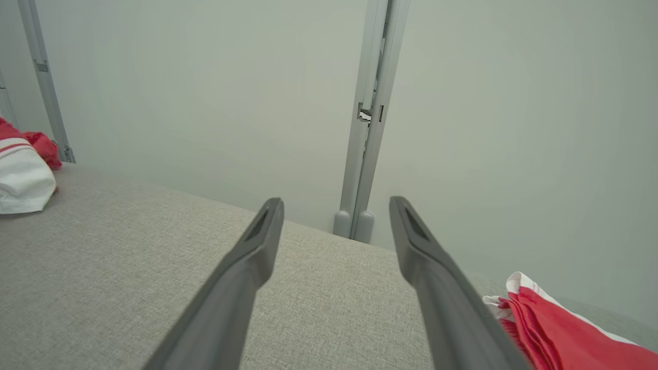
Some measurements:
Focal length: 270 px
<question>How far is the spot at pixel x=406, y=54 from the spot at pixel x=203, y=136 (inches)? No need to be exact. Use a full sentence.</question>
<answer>The spot at pixel x=203, y=136 lies at a distance from the spot at pixel x=406, y=54 of about 21 inches.</answer>
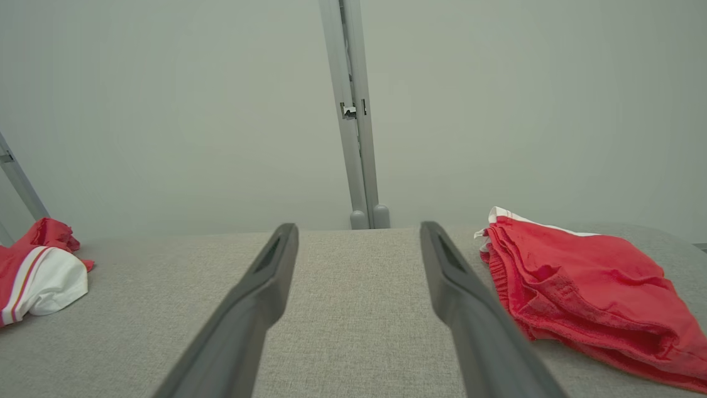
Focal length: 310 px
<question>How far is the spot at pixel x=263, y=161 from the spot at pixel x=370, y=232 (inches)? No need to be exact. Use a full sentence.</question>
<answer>The spot at pixel x=370, y=232 lies at a distance from the spot at pixel x=263, y=161 of about 16 inches.</answer>
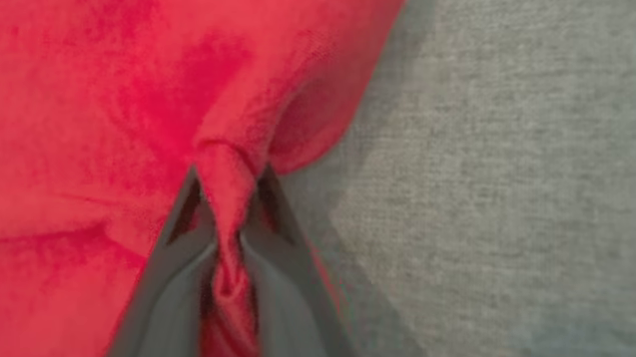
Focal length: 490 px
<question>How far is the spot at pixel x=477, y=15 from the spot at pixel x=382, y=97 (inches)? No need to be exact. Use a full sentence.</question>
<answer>The spot at pixel x=382, y=97 lies at a distance from the spot at pixel x=477, y=15 of about 1 inch.</answer>
